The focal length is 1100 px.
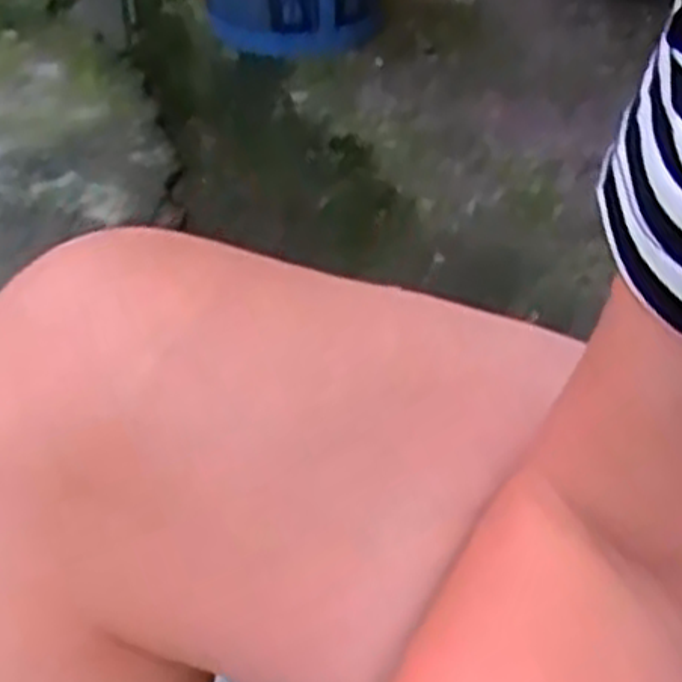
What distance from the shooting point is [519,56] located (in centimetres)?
153.8

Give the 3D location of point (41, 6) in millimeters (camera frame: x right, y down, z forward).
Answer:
(-473, -528, 1737)

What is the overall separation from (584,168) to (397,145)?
23.4 cm

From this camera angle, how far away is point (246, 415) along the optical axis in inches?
14.16

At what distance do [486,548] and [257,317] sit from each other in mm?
108

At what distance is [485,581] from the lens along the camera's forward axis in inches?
13.43

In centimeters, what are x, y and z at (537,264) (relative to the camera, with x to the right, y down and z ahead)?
(21.0, -8.1, 116.5)

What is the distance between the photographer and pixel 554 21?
1641 millimetres

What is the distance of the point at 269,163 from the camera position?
4.606ft

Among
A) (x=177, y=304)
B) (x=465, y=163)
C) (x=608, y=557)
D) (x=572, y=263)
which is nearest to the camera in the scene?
(x=608, y=557)

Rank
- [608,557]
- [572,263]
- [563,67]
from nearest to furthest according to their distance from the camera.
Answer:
[608,557], [572,263], [563,67]

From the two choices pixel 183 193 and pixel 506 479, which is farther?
pixel 183 193

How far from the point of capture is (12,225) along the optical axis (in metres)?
1.255

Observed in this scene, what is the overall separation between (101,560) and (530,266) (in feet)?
2.825

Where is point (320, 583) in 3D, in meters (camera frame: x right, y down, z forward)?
(-0.006, 0.078, 0.361)

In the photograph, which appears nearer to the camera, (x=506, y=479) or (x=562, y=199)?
(x=506, y=479)

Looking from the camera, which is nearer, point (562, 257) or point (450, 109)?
point (562, 257)

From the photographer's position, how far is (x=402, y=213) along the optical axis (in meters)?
1.253

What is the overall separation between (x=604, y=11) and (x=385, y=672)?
1.374 m

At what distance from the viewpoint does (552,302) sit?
3.713ft

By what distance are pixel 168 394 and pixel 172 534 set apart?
45 millimetres

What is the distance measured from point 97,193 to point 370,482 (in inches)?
40.03

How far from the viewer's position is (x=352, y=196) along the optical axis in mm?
1281
